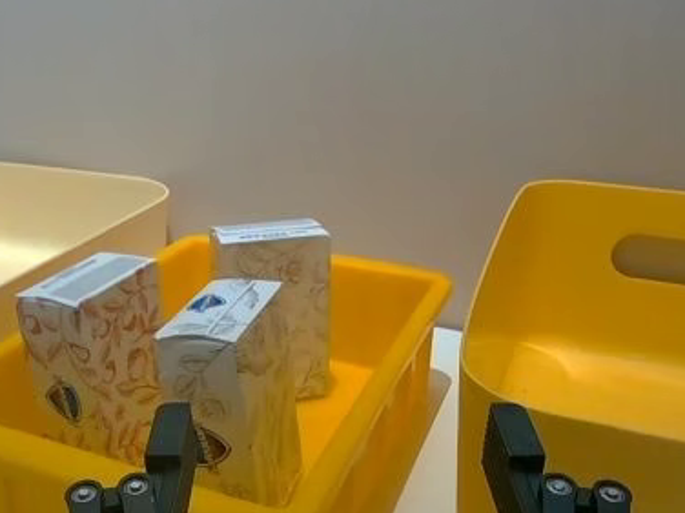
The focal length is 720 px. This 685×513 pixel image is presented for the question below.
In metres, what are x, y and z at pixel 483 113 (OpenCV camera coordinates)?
(0.091, -0.093, 0.474)

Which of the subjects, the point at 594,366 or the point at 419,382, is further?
the point at 594,366

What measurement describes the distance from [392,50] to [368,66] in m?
0.019

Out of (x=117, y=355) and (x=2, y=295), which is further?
(x=2, y=295)

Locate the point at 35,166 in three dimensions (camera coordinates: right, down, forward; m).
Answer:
(-0.262, -0.077, 0.597)

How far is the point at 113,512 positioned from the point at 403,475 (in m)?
0.240

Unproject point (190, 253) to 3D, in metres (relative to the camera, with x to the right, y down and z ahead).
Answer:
(-0.099, -0.002, 0.461)

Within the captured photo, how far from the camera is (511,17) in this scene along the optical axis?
17.69 inches

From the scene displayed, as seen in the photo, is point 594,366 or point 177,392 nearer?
point 177,392

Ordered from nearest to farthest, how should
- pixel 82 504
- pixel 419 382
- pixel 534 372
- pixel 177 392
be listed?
1. pixel 82 504
2. pixel 177 392
3. pixel 419 382
4. pixel 534 372

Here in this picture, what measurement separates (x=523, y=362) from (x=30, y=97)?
1.469 ft

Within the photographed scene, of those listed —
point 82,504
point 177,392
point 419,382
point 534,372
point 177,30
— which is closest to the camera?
point 82,504

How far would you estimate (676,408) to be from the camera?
44.0cm

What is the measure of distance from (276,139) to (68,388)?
0.902 ft

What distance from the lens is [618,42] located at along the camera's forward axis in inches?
17.14

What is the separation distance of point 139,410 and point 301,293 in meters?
0.109

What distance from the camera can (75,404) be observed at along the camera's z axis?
12.11 inches

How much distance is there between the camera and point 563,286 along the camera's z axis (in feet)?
1.574

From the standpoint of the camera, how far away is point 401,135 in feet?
1.630

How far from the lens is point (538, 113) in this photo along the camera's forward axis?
464mm

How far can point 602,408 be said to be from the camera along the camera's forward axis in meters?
0.437

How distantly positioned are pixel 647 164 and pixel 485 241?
0.366 ft

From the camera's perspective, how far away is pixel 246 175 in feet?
1.794
